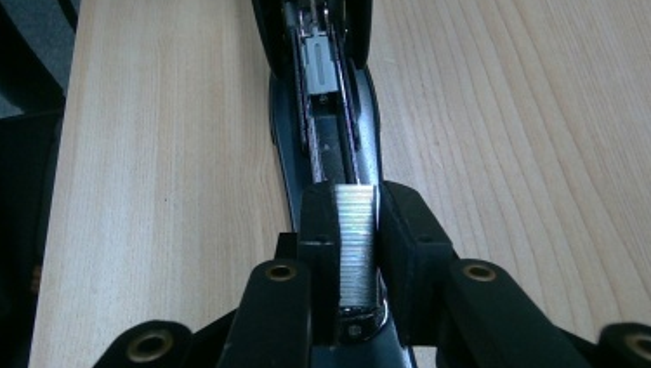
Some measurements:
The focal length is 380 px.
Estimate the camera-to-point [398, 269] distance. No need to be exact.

81 mm

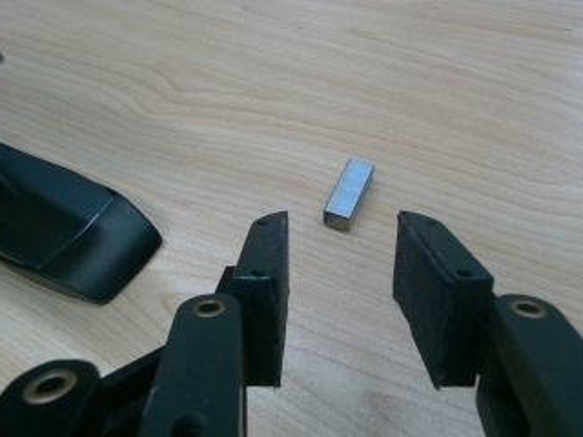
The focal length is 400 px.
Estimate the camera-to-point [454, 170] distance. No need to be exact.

195 mm

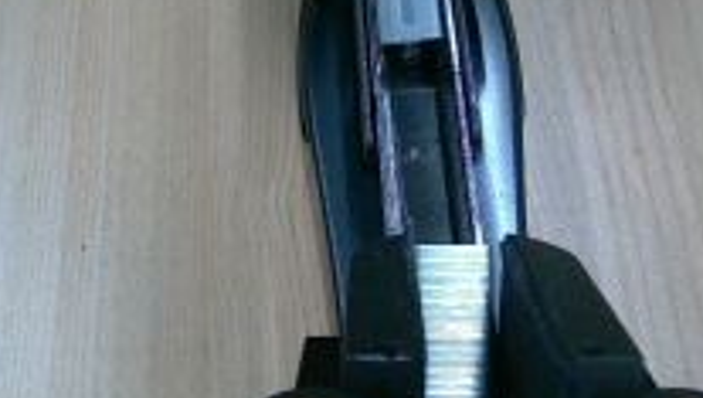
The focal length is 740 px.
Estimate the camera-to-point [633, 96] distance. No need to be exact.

184 mm

